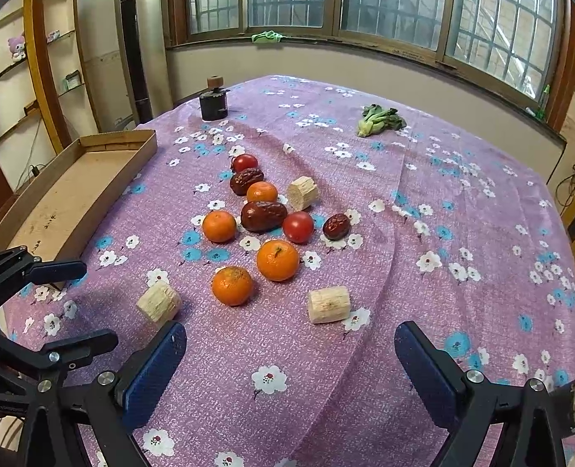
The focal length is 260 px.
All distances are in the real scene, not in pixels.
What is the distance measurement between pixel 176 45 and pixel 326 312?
229.4 centimetres

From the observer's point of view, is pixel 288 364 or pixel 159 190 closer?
pixel 288 364

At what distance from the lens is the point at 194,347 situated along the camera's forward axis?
17.7 cm

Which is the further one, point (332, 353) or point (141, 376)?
point (332, 353)

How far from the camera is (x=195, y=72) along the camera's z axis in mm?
1651

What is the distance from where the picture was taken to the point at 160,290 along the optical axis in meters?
0.179

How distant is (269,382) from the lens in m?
0.163

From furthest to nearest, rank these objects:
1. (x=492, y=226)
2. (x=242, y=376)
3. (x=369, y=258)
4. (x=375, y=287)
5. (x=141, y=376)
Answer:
1. (x=492, y=226)
2. (x=369, y=258)
3. (x=375, y=287)
4. (x=242, y=376)
5. (x=141, y=376)

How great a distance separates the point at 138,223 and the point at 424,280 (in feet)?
1.053

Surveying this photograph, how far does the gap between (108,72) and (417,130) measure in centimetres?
227.4

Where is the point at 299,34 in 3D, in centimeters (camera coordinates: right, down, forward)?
(6.7, -120.9, 121.7)

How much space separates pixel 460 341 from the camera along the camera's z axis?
16.7 cm

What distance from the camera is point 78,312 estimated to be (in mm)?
182

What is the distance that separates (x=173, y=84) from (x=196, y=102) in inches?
71.17

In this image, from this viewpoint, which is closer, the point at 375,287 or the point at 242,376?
the point at 242,376

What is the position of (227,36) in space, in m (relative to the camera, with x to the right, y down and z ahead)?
(-0.431, -1.441, 1.426)

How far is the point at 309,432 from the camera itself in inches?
4.86

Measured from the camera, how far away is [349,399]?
15.3 cm

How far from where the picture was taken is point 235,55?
1.416 m

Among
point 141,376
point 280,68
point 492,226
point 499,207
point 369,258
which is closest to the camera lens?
point 141,376

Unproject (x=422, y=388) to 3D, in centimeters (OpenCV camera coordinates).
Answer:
(5.1, 5.8, 7.4)

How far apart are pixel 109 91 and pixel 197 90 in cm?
79.5

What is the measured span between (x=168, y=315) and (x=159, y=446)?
0.348 ft
